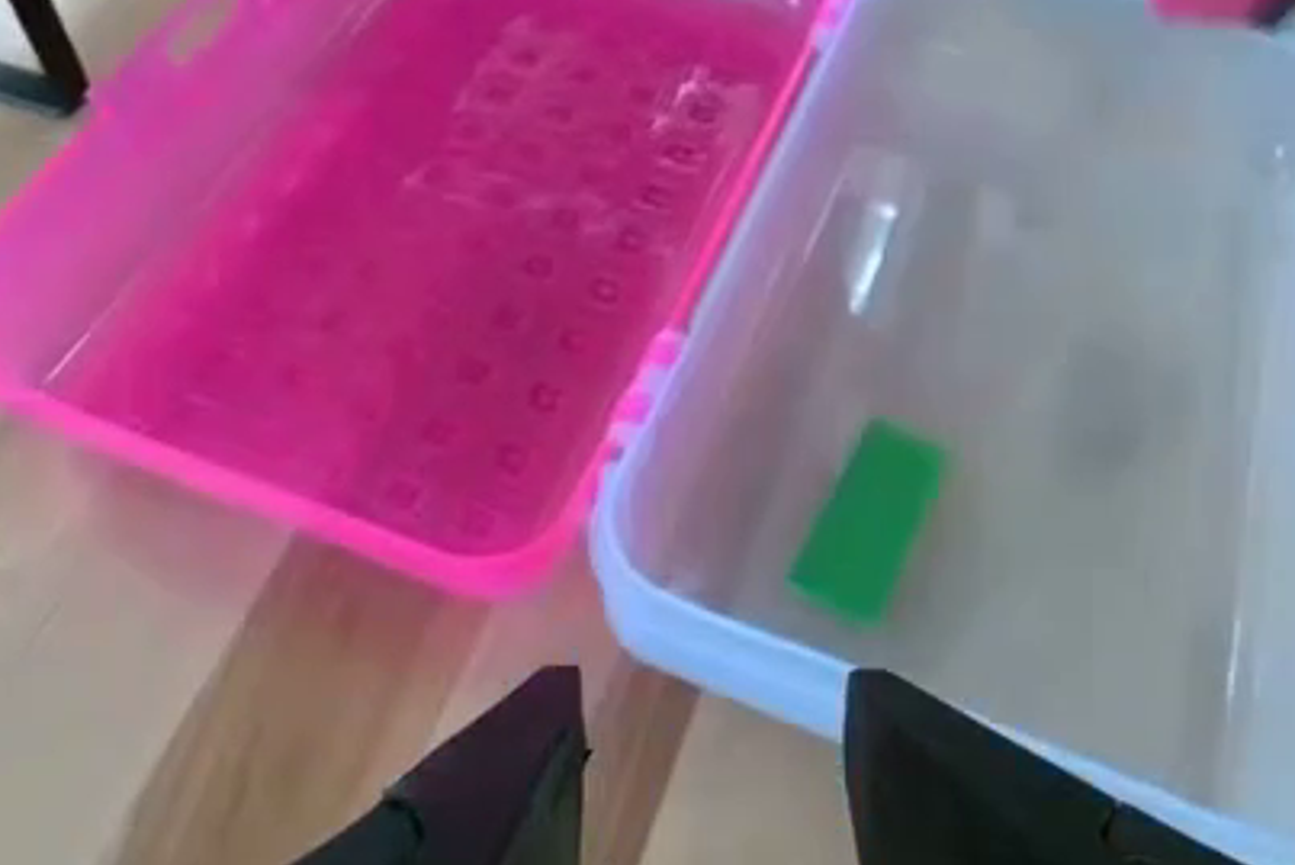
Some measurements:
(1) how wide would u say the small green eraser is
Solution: 1.8 centimeters.
